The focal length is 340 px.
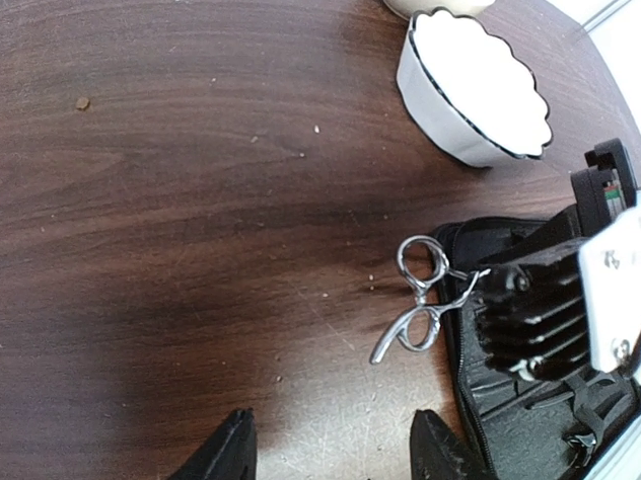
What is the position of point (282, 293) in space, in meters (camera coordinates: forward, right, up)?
(0.168, -0.019, -0.026)

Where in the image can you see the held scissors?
[423, 307]

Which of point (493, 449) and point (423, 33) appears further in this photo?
point (423, 33)

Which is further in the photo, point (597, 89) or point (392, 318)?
point (597, 89)

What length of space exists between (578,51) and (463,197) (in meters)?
0.549

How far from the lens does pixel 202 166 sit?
0.565 feet

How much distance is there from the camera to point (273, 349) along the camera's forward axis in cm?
16.0

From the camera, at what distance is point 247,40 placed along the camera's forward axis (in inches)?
8.05

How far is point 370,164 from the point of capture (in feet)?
0.676

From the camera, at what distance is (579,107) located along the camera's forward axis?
0.355 metres

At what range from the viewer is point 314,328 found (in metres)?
0.169

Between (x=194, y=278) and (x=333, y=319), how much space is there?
0.239 feet

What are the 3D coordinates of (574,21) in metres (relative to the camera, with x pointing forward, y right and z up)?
(0.520, 0.573, 0.508)

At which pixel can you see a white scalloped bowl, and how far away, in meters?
[474, 89], 0.200 meters

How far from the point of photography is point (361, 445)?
0.159 meters

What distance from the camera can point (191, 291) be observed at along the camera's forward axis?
155 millimetres

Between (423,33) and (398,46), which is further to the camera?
(398,46)

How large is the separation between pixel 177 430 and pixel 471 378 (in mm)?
166

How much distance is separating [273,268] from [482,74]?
0.663 ft
